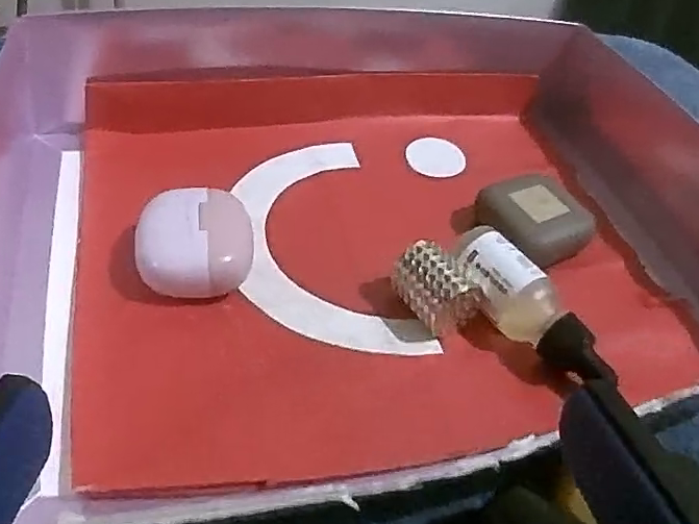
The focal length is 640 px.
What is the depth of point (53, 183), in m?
0.29
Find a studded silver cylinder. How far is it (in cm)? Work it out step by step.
Position in the image: (431, 283)
Opposite edges: (404, 252), (466, 320)
Size in the image = sqrt((466 - 404)^2 + (320 - 252)^2) = 92 px
Real size ≈ 3.5 cm
Depth = focal length * real size / size in the image = 640 * 3.5 / 92 = 24.3 cm
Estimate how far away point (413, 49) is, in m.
0.34
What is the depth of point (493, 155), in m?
0.34
